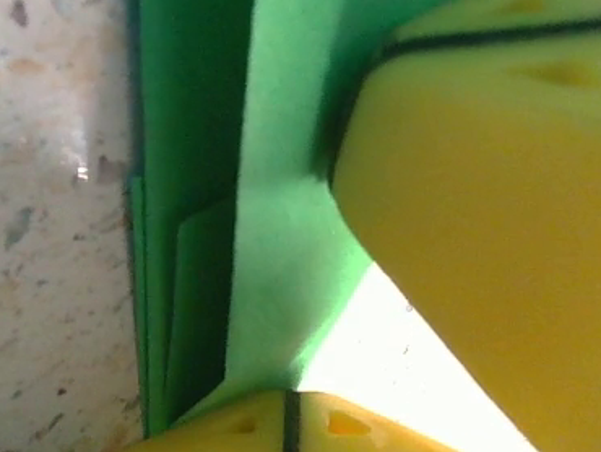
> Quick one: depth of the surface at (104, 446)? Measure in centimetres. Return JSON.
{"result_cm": 7.1}
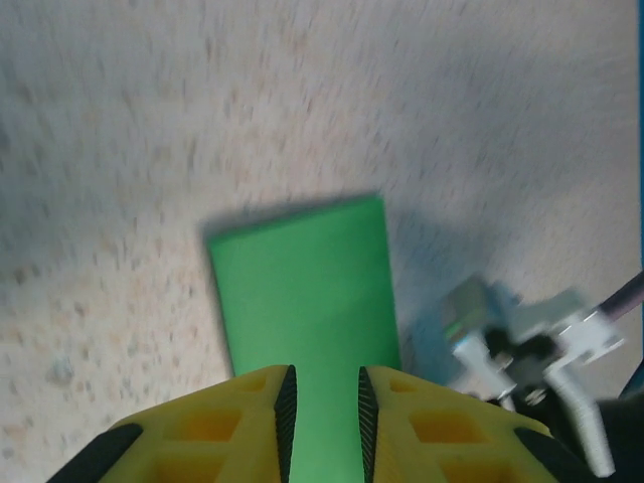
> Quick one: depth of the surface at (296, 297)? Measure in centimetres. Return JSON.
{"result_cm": 17.4}
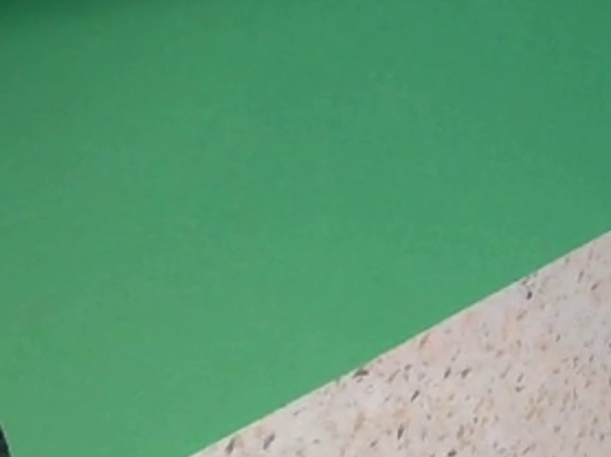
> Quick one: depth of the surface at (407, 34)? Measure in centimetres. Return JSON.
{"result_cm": 15.1}
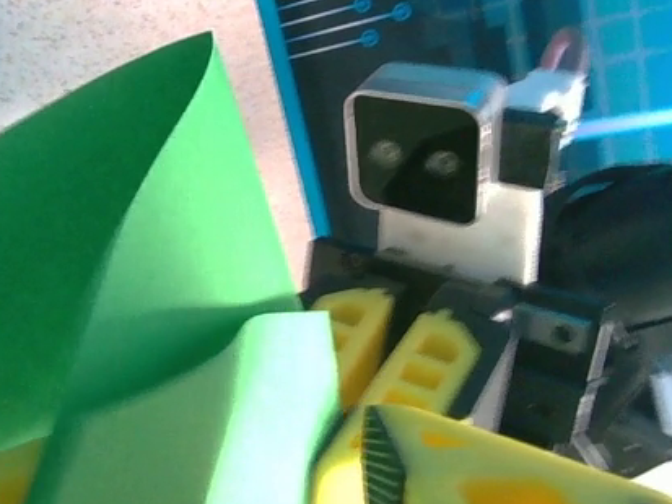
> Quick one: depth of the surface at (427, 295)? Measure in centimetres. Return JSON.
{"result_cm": 20.5}
